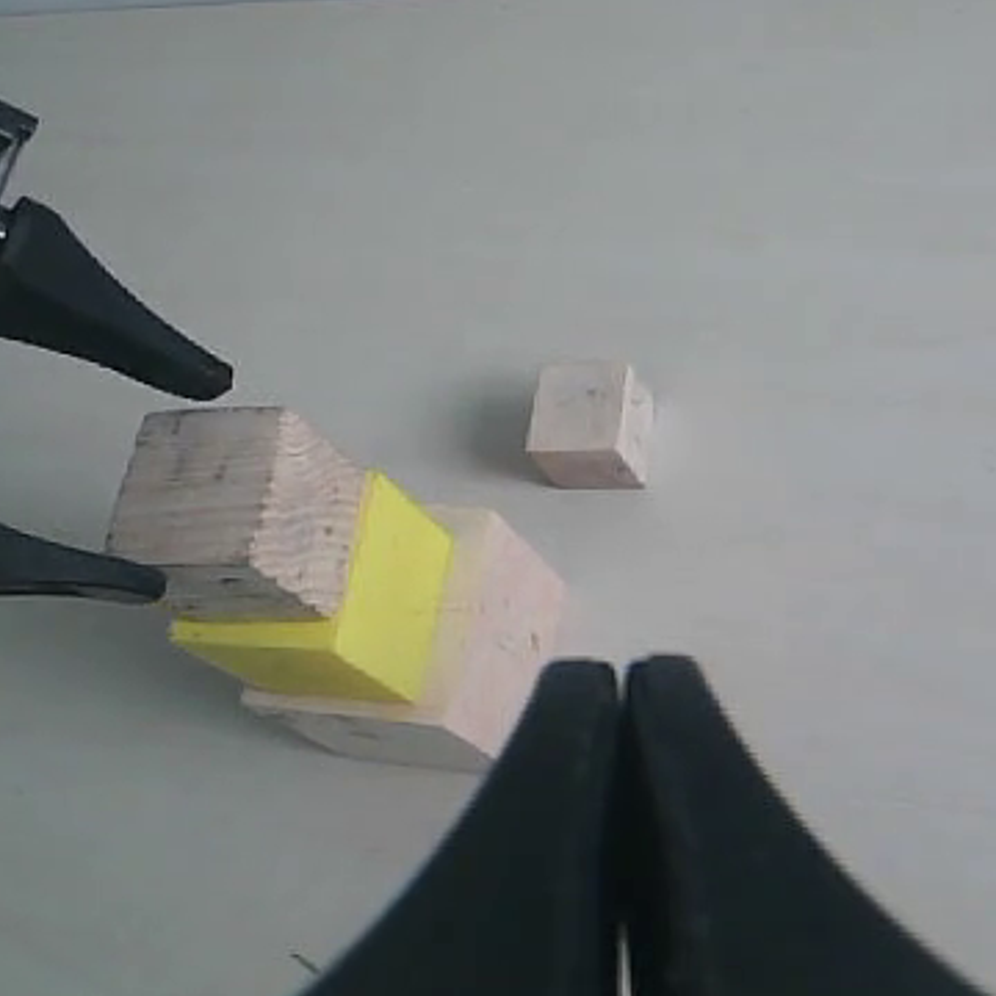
Operator: The arm sets a ruler down so it separates the small wood cube near (593, 405) from the pale wood cube near (236, 502). Which side of the ruler is the pale wood cube near (236, 502) on in the image, right or left?
Robot: left
Operator: To move the view from the pale wood cube near (236, 502) over to the small wood cube near (593, 405), should the camera pan left or right?
Robot: right
Operator: Would a line sliding down from the top of the photo reach the small wood cube near (593, 405) before the yellow cube near (366, 654)?
Robot: yes
Operator: To drag a selection box from the center of the small wood cube near (593, 405) to the center of the yellow cube near (366, 654) in top-origin pixel coordinates, would the y displacement be positive or negative?
Robot: positive
